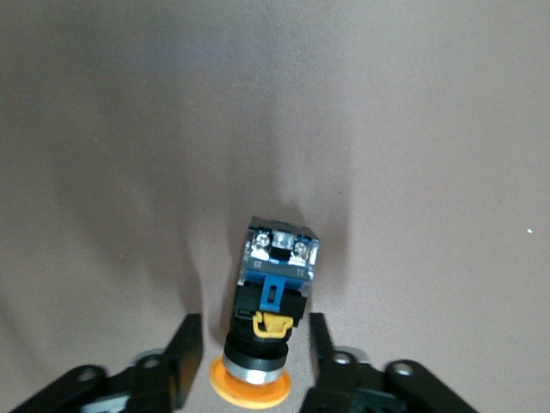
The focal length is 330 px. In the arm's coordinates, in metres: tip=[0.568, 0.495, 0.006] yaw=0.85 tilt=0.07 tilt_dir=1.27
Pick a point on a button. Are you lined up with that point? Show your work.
Button: at (273, 292)
Going straight down, the gripper lands at: (255, 329)
Gap right in the image ≈ 0.007 m
Gap up in the image ≈ 0.028 m
Image right, in the arm's axes = (cos(yaw), sin(yaw)) = (cos(0.85), sin(0.85)) = (0.660, 0.751)
Image up, in the arm's axes = (-sin(yaw), cos(yaw)) = (-0.751, 0.660)
Move = gap right × image right + gap up × image up = 0.007 × (0.660, 0.751) + 0.028 × (-0.751, 0.660) = (-0.016, 0.024) m
New position = tip + move = (0.568, 0.495) + (-0.016, 0.024) = (0.552, 0.519) m
Length of the move = √((-0.016)² + 0.024²) = 0.029 m
Lined up (within 0.02 m)? 0.029 ≥ 0.02, so no
